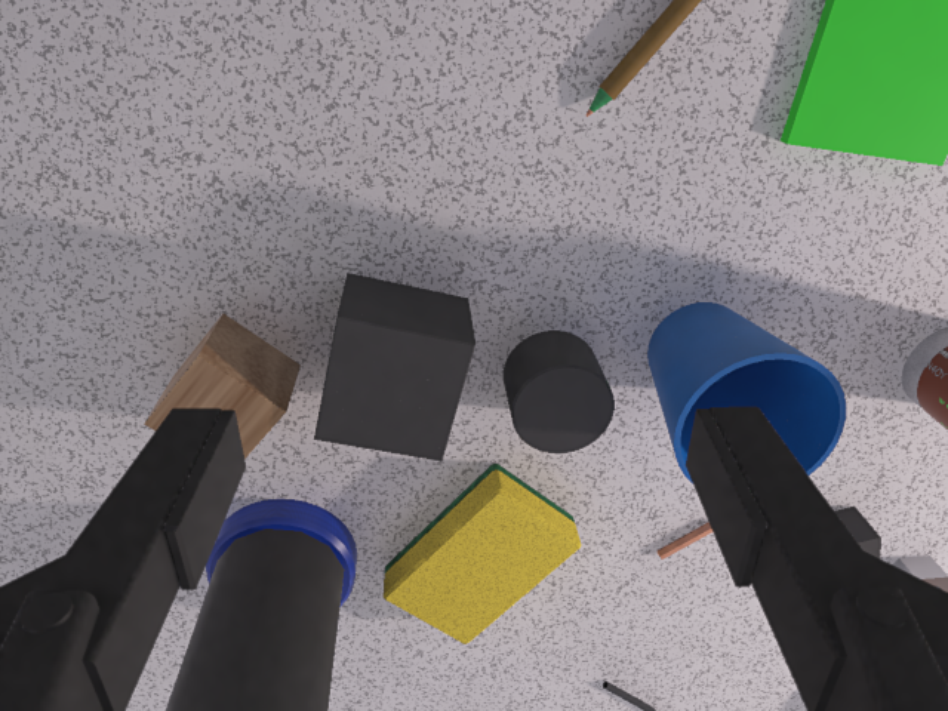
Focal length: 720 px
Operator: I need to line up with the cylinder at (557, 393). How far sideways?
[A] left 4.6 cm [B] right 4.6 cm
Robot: B
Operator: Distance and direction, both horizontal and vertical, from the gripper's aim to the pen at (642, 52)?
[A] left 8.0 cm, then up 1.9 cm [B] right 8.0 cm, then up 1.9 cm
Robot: B
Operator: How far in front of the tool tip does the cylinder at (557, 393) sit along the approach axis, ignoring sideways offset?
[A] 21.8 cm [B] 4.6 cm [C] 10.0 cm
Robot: A
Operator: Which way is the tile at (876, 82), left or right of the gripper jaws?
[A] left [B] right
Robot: B
